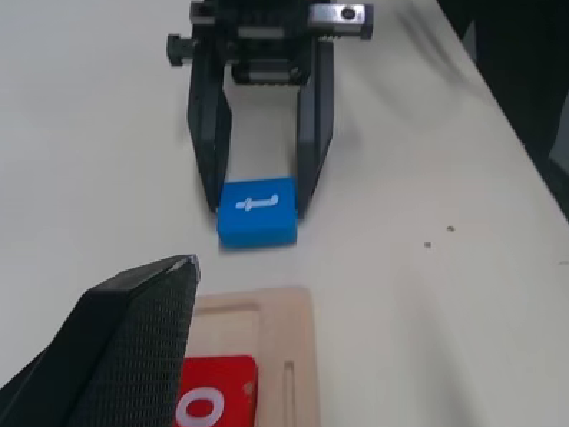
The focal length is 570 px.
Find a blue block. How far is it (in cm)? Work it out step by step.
Location: (255, 212)
Opposite edges: (219, 215), (296, 211)
Apparent size = √((296 - 219)² + (215 - 211)²) = 77 px
Actual size ≈ 3.1 cm
Distance from the camera = focal length · actual size / apparent size = 570 · 3.1 / 77 = 22.9 cm
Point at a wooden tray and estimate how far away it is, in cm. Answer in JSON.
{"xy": [265, 325], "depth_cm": 19.4}
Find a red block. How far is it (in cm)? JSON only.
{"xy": [215, 411], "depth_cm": 16.4}
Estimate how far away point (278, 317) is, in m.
0.197
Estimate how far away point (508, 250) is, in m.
0.219
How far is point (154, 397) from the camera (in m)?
0.081
